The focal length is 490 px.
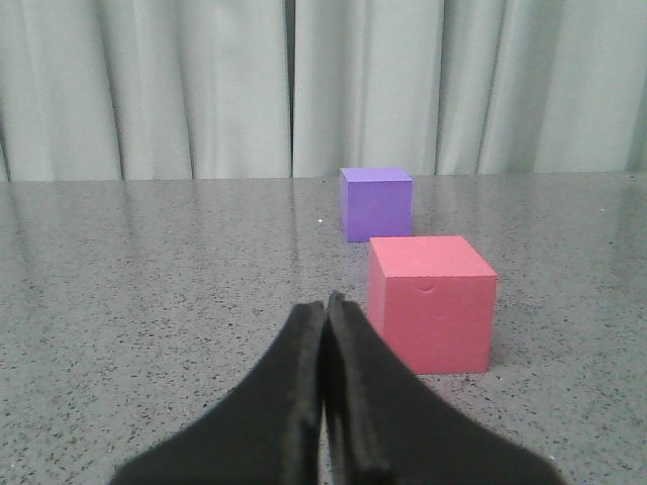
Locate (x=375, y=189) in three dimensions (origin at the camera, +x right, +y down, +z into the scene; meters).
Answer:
(0.047, -0.028, 0.460)

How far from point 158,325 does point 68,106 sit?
1.528ft

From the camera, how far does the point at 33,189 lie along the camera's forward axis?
68.6 centimetres

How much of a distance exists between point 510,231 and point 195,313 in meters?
0.320

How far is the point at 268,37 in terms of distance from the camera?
0.657 m

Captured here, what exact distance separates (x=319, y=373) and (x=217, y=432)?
3.5 centimetres

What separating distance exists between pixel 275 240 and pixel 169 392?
228 mm

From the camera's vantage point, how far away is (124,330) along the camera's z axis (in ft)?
1.070

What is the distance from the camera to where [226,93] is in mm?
682

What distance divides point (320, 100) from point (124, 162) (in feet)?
0.972

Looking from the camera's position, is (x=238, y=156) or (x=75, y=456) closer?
(x=75, y=456)

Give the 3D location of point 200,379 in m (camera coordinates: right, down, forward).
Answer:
(-0.069, 0.088, 0.276)

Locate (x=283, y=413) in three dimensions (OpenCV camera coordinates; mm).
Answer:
(-6, 27, 70)

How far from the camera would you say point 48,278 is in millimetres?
408

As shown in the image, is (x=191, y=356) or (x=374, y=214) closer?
(x=191, y=356)

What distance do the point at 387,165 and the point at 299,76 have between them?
178 millimetres

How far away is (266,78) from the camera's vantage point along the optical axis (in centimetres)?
67.6

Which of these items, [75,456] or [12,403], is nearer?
[75,456]

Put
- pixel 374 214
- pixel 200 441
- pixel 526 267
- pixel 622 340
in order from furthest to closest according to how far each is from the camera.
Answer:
pixel 374 214 > pixel 526 267 > pixel 622 340 > pixel 200 441

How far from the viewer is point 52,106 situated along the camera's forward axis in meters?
0.663

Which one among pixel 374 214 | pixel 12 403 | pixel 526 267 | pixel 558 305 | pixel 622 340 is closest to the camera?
pixel 12 403

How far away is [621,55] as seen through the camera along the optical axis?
694 millimetres

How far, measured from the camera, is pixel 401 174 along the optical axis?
47.9 cm
